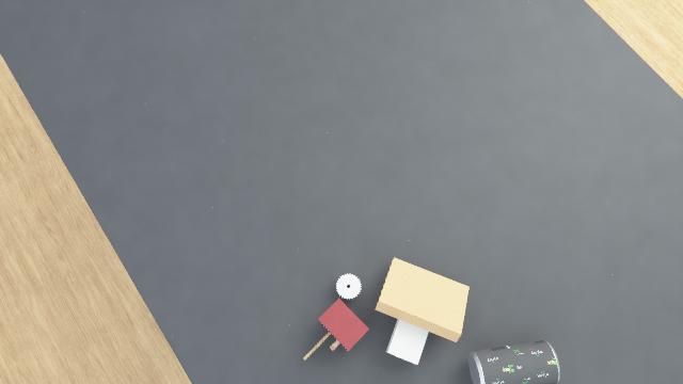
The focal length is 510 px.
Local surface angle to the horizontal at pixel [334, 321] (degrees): 0 deg
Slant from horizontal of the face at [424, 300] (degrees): 34 deg
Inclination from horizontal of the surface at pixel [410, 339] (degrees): 0 deg
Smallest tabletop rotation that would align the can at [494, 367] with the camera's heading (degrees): 82 deg
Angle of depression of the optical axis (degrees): 73 deg
